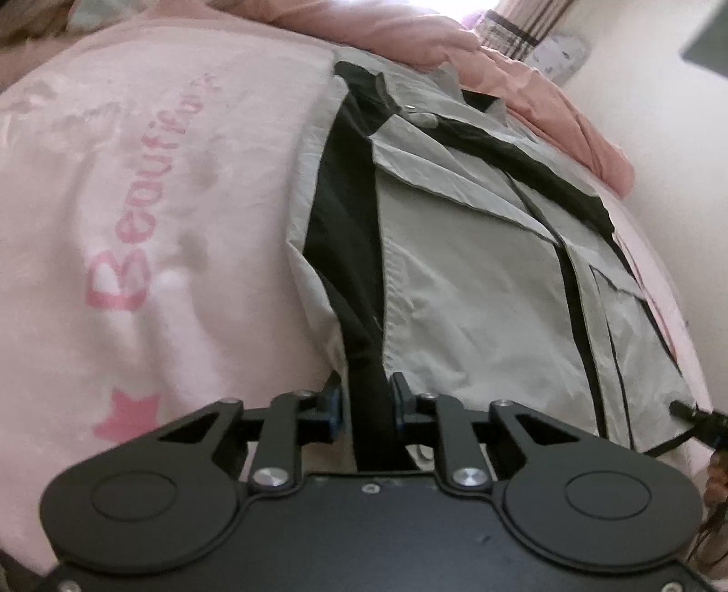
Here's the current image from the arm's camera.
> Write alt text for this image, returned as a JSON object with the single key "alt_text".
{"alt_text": "Close view of a black gripper at the edge of a grey and black garment lying on pink bedding"}
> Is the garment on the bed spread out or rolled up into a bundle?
Spread out
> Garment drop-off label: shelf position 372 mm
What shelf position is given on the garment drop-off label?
372 mm
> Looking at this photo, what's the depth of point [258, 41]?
384 millimeters
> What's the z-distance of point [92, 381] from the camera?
105 millimeters
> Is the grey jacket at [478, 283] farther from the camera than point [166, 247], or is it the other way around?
the grey jacket at [478, 283]
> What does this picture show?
A black gripper holds the edge of a grey and black garment laid out on a bed with pink bedding, with part of another gripper at the right edge.
